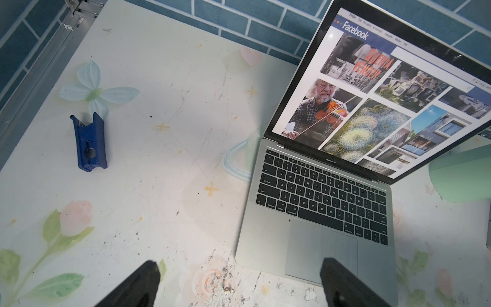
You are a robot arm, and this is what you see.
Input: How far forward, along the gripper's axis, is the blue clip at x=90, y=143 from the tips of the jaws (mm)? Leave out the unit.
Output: 179
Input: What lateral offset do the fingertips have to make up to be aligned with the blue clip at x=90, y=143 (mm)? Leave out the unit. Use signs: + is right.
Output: -222
